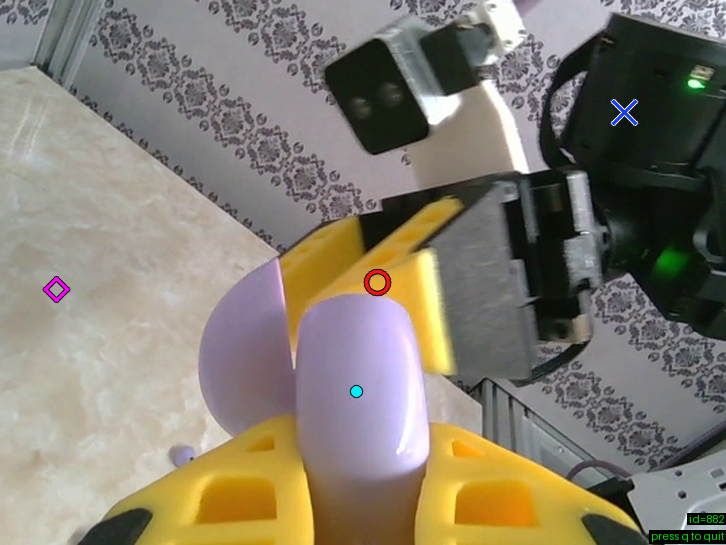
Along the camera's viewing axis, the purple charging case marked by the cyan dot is 3.0in out.
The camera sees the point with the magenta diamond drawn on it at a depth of 16.7in.
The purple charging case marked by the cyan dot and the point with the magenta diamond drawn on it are 16.8in apart.
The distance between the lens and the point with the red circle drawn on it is 5.6in.
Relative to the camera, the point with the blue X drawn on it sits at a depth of 8.3in.
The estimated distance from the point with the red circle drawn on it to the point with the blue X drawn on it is 5.5in.
